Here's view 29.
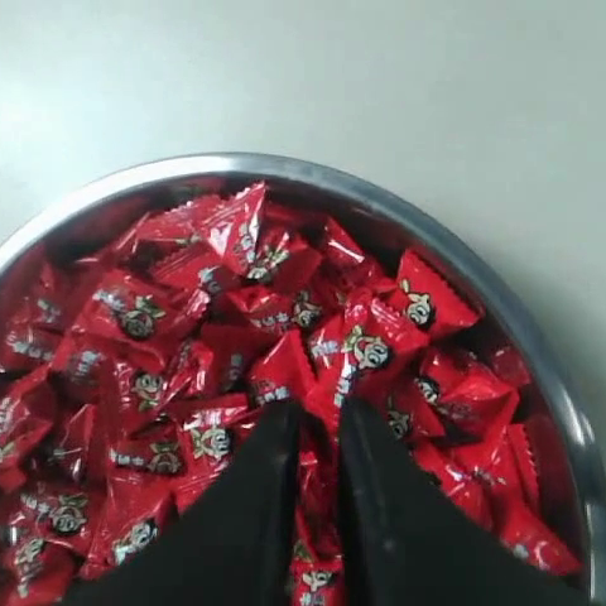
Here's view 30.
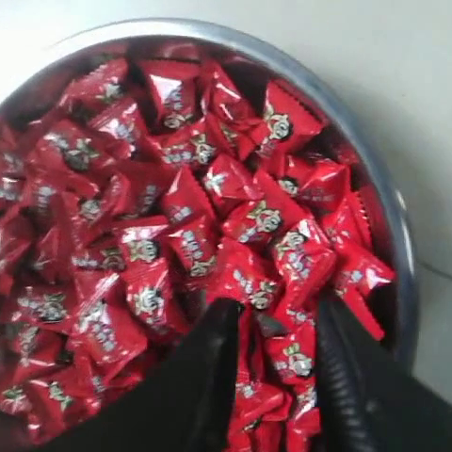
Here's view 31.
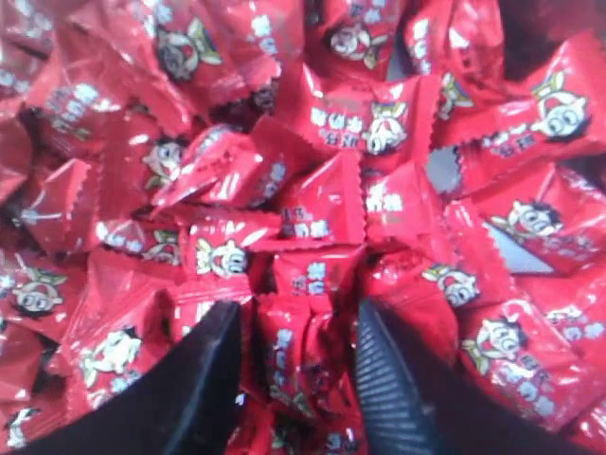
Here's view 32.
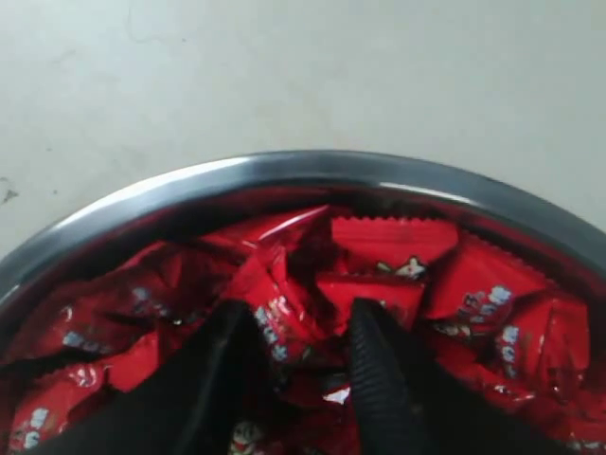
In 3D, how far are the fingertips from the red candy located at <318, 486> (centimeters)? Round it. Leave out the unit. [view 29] 9
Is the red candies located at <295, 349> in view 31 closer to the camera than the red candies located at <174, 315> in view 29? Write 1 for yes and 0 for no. 1
